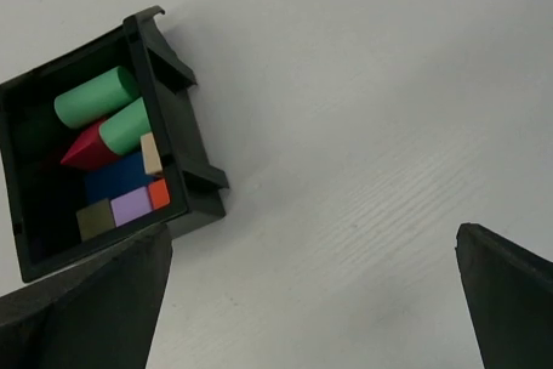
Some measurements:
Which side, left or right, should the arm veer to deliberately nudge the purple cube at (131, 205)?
Left.
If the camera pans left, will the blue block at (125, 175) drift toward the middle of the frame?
Yes.
